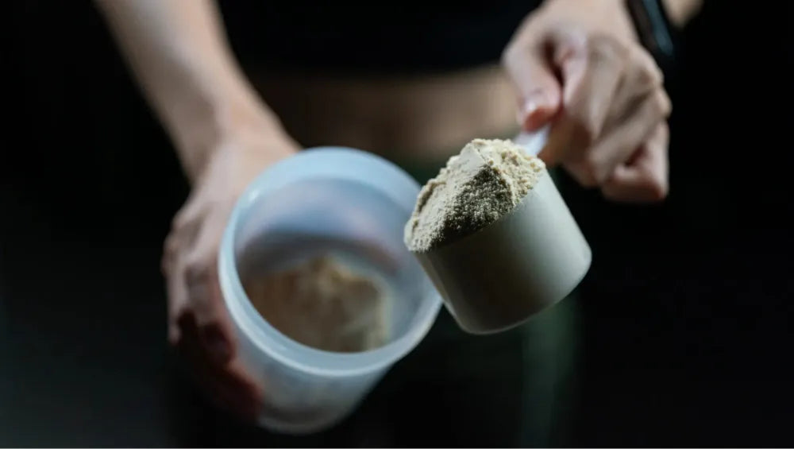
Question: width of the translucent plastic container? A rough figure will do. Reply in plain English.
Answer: Side to side, the width of the translucent plastic container is about 10 centimetres.

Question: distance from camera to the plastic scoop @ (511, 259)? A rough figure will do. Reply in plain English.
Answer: The plastic scoop @ (511, 259) lies at roughly 41 centimetres from the camera.

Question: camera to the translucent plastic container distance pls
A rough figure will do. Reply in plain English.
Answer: The range from the camera to the translucent plastic container is 54 centimetres.

